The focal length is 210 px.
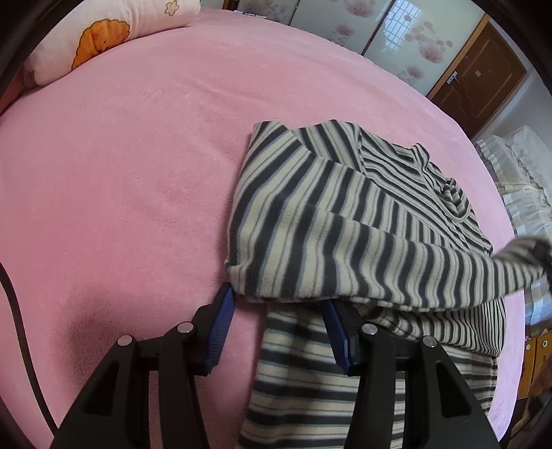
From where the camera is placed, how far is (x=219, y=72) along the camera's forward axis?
258mm

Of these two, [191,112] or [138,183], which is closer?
[138,183]

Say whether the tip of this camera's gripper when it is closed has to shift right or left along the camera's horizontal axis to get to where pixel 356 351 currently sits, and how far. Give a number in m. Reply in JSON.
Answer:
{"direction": "right", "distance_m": 0.031}

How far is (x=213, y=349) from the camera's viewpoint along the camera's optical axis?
7.0cm

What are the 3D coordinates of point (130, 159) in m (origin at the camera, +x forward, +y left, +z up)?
(0.146, 0.126, 0.064)

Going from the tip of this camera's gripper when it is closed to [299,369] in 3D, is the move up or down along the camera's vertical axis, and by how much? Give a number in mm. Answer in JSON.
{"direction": "down", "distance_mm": 46}

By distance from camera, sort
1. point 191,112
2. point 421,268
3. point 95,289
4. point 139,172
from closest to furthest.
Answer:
point 95,289 → point 421,268 → point 139,172 → point 191,112

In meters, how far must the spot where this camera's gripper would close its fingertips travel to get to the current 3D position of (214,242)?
0.049

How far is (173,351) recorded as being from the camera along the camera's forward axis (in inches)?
2.39

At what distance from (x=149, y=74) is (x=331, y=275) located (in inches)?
14.66

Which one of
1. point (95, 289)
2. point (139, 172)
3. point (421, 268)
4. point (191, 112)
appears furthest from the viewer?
point (191, 112)

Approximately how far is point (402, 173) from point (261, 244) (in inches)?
8.75

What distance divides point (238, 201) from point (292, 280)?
6.0 centimetres

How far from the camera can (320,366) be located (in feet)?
0.354

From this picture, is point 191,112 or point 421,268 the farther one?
point 191,112

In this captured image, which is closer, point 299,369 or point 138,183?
point 299,369

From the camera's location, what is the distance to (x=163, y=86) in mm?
209

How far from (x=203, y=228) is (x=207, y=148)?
80 millimetres

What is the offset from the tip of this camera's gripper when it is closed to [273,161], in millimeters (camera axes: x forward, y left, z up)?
(26, 0, 90)

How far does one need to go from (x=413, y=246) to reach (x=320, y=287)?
0.257ft

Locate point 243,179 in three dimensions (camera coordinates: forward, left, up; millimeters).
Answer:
(143, 21, 37)

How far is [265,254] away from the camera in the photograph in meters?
0.111

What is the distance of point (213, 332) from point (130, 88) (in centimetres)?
32.5

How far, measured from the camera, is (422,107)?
2.000 feet

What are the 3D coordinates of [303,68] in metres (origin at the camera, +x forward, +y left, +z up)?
(0.357, -0.064, 0.360)

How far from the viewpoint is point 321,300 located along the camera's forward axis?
10.6cm

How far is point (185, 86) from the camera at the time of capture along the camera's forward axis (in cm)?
21.7
